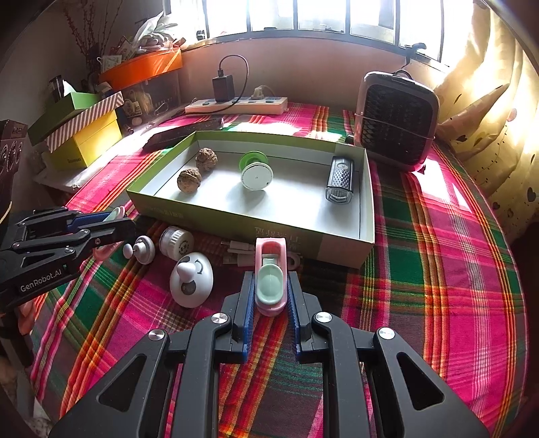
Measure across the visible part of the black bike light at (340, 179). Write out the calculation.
Real size ≈ 2.4 cm
Edge pixels: (328, 177), (352, 182)
Size in pixels = √((352 − 328)² + (182 − 177)²) = 25 px
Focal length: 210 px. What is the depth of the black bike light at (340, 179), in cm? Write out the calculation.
Distance = focal length × real size / size in pixels = 210 × 2.4 / 25 = 20.2 cm
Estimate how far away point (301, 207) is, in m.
0.204
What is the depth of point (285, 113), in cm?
41.1
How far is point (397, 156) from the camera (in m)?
0.234
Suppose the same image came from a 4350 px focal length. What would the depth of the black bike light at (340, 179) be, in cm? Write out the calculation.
Distance = focal length × real size / size in pixels = 4350 × 2.4 / 25 = 417.6 cm
